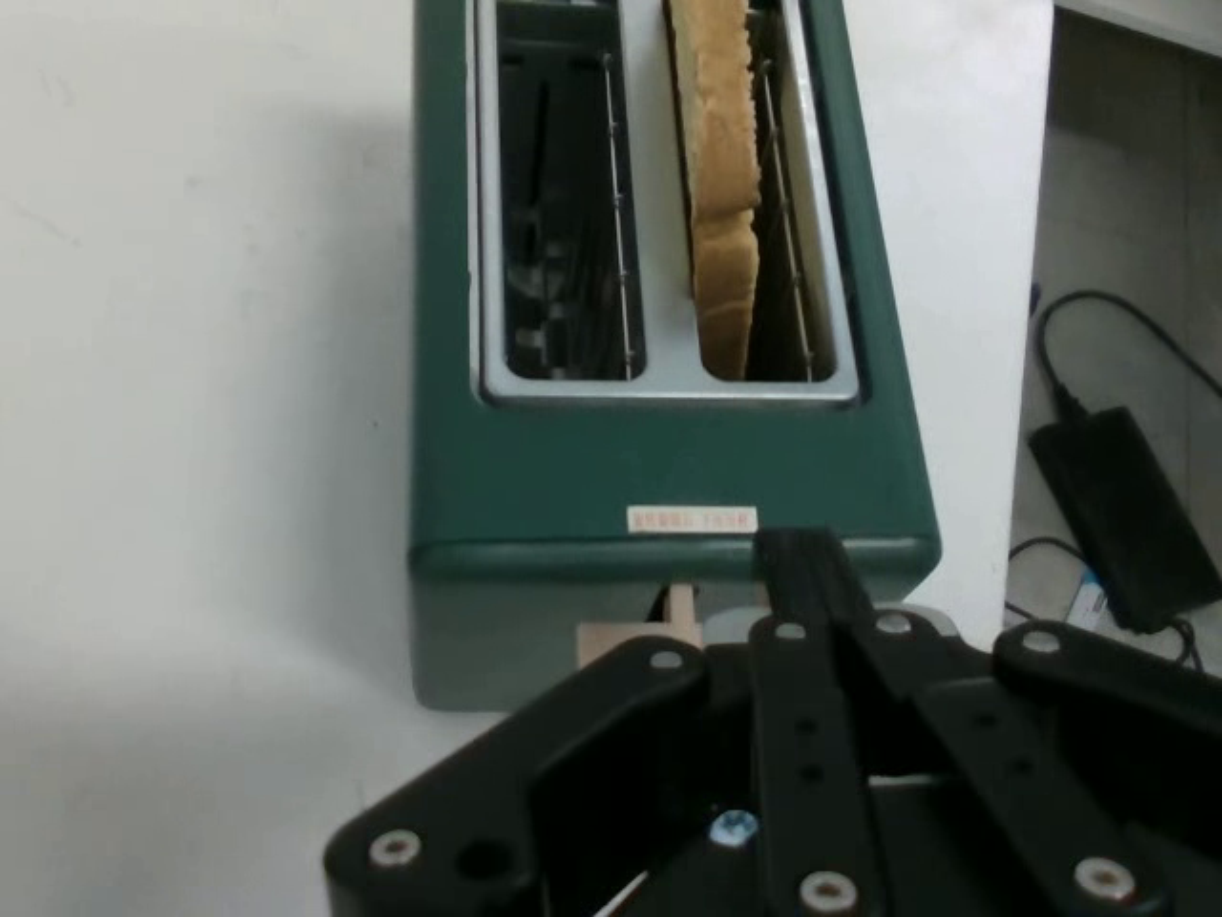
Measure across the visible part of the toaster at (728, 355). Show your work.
Actual span: about 12.1 cm
Edges: (415, 355), (904, 355)
Apparent span = 904 - 415 = 489 px
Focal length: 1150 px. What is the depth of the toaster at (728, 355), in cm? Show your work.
Depth = focal length * actual span / apparent span = 1150 * 12.1 / 489 = 28.5 cm
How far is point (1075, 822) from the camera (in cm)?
10.1
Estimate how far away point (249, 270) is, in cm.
45.6
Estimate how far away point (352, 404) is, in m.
0.438
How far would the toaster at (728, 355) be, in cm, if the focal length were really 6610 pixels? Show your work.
Depth = focal length * actual span / apparent span = 6610 * 12.1 / 489 = 163.6 cm
